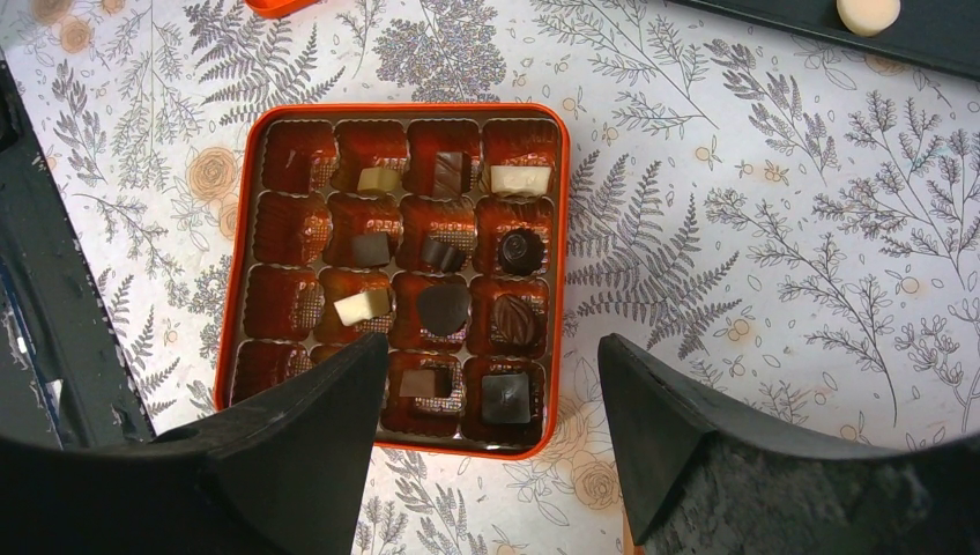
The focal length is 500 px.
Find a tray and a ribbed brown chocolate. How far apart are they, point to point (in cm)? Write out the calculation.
Tray: at (314, 143), depth ≈ 31.1 cm
Ribbed brown chocolate: at (516, 318), depth ≈ 29.2 cm
Difference in the image plane ≈ 16.4 cm
Depth difference = 31.1 − 29.2 = 1.9 cm
Straight-line distance = √(difference in the image plane² + depth difference²) = √(16.4² + 1.9²) = 16.5 cm
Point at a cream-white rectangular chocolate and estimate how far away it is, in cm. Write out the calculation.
Location: (365, 305)
Edges: (338, 315), (389, 298)
Span in pixels = √((389 − 338)² + (315 − 298)²) = 54 px
True span ≈ 3.0 cm
Depth = focal length × true span / span in pixels = 500 × 3.0 / 54 = 27.8 cm
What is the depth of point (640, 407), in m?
0.107
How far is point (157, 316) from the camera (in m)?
0.347
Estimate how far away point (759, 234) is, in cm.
29.5
